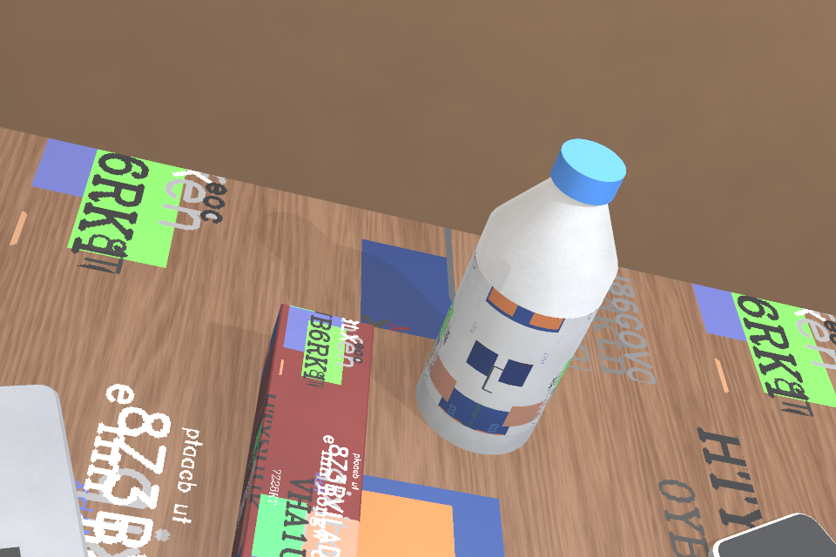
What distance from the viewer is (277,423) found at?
51.5 centimetres

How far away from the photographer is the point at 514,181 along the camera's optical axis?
76.8 centimetres

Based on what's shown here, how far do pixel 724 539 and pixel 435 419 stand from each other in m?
0.15

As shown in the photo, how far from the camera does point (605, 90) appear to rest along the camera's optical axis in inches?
28.59

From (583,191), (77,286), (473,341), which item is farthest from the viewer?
(77,286)

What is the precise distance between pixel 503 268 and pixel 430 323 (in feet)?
0.43

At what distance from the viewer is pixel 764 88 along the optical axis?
0.73 metres

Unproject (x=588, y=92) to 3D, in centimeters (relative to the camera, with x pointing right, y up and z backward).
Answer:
(10.2, 11.2, -72.7)

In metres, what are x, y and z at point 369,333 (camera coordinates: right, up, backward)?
(-0.023, -0.026, -0.575)

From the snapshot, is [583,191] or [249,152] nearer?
[583,191]

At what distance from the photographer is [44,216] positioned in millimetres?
631

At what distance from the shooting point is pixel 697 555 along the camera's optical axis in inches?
23.20

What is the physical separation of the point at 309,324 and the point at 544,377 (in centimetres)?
11.3

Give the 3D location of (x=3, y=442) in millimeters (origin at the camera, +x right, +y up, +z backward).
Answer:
(-173, -68, -503)

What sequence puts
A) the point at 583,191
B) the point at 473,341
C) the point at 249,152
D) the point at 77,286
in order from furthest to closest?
1. the point at 249,152
2. the point at 77,286
3. the point at 473,341
4. the point at 583,191

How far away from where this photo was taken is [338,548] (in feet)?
1.56

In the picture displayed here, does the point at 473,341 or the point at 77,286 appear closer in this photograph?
the point at 473,341

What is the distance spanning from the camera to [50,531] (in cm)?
47.8

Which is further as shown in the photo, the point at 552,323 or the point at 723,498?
the point at 723,498

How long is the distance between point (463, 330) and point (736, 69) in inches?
10.71

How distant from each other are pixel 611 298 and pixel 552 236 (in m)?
0.21

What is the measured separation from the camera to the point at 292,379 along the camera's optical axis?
1.763ft

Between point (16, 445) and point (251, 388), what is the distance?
0.12 m
